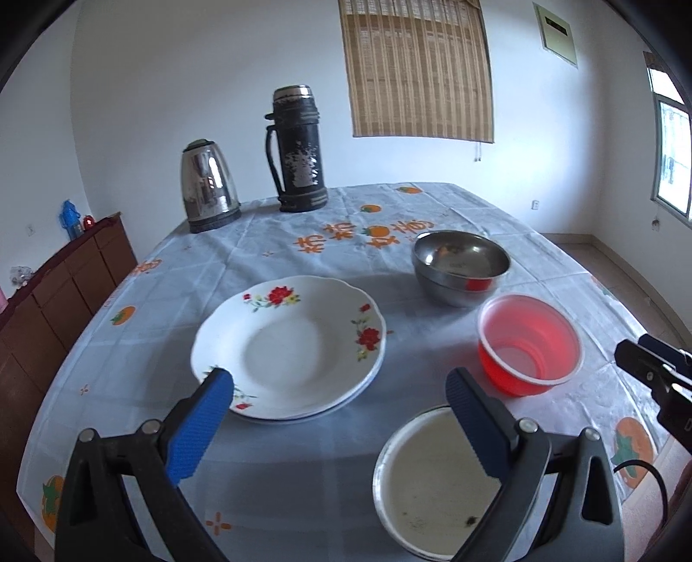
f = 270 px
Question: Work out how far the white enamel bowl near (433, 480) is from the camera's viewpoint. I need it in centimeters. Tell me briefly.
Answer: Approximately 14.7 cm.

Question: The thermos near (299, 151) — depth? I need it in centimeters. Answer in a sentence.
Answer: It's about 56.0 cm away.

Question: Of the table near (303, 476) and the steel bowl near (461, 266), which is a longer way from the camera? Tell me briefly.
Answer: Farther: the steel bowl

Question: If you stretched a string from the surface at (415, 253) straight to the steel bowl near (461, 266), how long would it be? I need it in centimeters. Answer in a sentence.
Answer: They're about 7.5 cm apart.

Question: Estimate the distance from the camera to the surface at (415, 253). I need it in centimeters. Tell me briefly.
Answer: Roughly 29.1 cm.

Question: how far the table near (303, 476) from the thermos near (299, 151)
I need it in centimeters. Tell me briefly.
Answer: Approximately 62.5 cm.

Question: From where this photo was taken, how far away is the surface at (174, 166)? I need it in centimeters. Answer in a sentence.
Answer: That's 161.1 cm.

